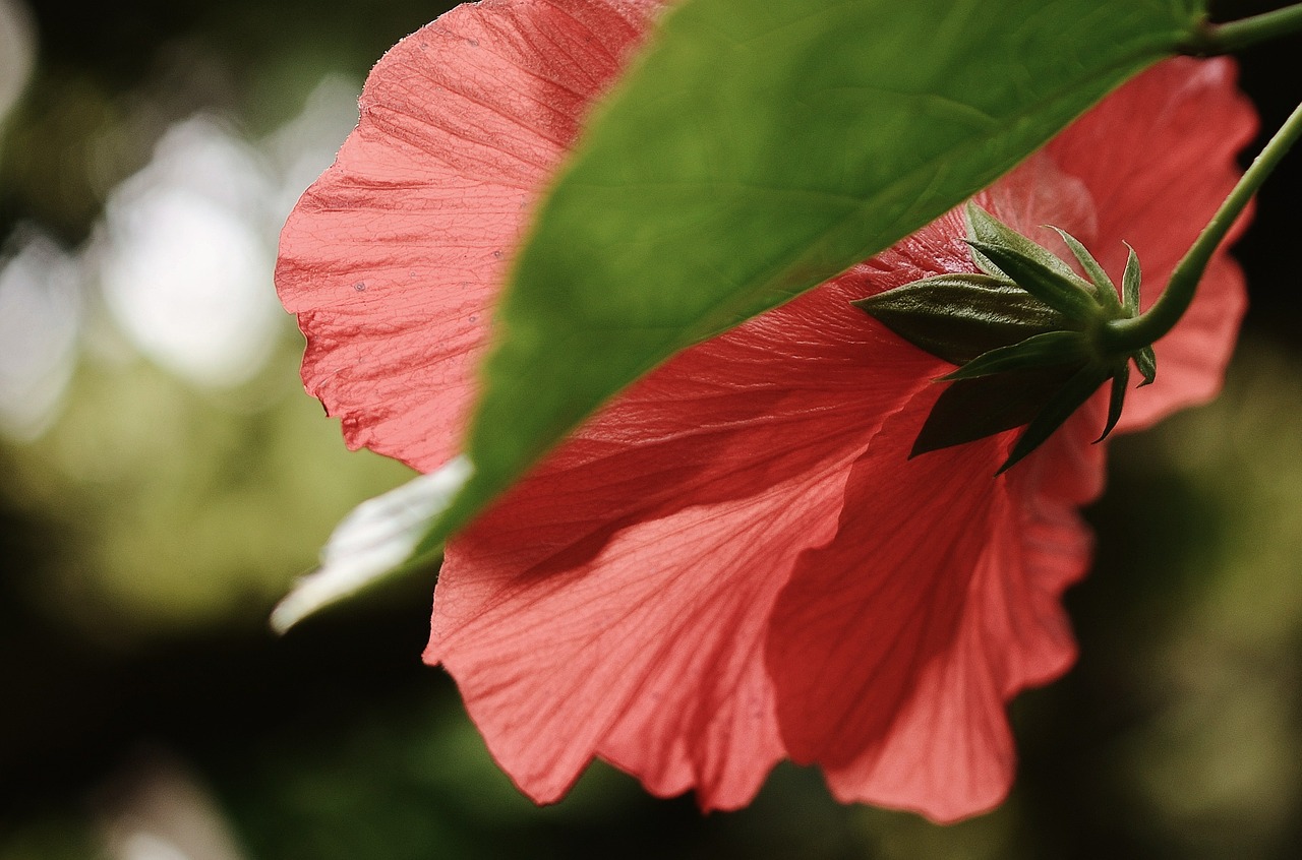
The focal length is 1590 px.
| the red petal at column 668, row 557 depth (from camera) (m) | 0.15 |
